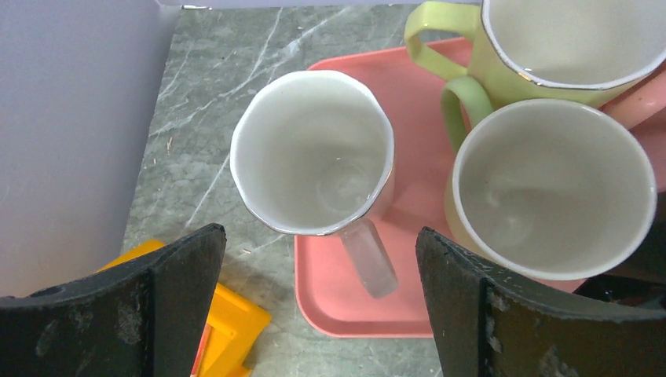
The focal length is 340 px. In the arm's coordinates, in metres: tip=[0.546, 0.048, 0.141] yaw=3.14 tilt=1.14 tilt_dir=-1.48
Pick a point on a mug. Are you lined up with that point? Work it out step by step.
Mug: at (551, 194)
Spot straight below the gripper: (321, 232)
Gap right in the image ≈ 0.128 m
Gap up in the image ≈ 0.030 m
Image right, in the arm's axes = (cos(yaw), sin(yaw)) = (cos(3.14), sin(3.14)) = (-1.000, 0.002)
Image up, in the arm's axes = (-sin(yaw), cos(yaw)) = (-0.002, -1.000)
Move = gap right × image right + gap up × image up = 0.128 × (-1.000, 0.002) + 0.030 × (-0.002, -1.000) = (-0.128, -0.030) m
New position = tip + move = (0.546, 0.048) + (-0.128, -0.030) = (0.418, 0.018) m
Distance to move = √((-0.128)² + (-0.030)²) = 0.131 m
Lined up (within 0.02 m)? 0.131 ≥ 0.02, so no
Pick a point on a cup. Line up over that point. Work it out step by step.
Cup: at (312, 143)
Spot straight below the gripper: (321, 232)
Gap right in the image ≈ -0.019 m
Gap up in the image ≈ 0.063 m
Image right, in the arm's axes = (cos(yaw), sin(yaw)) = (cos(3.14), sin(3.14)) = (-1.000, 0.002)
Image up, in the arm's axes = (-sin(yaw), cos(yaw)) = (-0.002, -1.000)
Move = gap right × image right + gap up × image up = -0.019 × (-1.000, 0.002) + 0.063 × (-0.002, -1.000) = (0.019, -0.063) m
New position = tip + move = (0.546, 0.048) + (0.019, -0.063) = (0.565, -0.015) m
Distance to move = √(0.019² + (-0.063)²) = 0.066 m
Already lined up (within 0.02 m)? 0.066 ≥ 0.02, so no
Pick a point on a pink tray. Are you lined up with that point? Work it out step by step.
Pink tray: at (341, 309)
Spot straight below the gripper: (321, 232)
Gap right in the image ≈ -0.012 m, after correcting for the viewing angle (in raw pixels, the point is right of the landing spot)
Gap up in the image ≈ -0.045 m
Image right, in the arm's axes = (cos(yaw), sin(yaw)) = (cos(3.14), sin(3.14)) = (-1.000, 0.002)
Image up, in the arm's axes = (-sin(yaw), cos(yaw)) = (-0.002, -1.000)
Move = gap right × image right + gap up × image up = -0.012 × (-1.000, 0.002) + (-0.045) × (-0.002, -1.000) = (0.012, 0.045) m
New position = tip + move = (0.546, 0.048) + (0.012, 0.045) = (0.558, 0.093) m
Distance to move = √(0.012² + 0.045²) = 0.047 m
Lined up (within 0.02 m)? 0.047 ≥ 0.02, so no
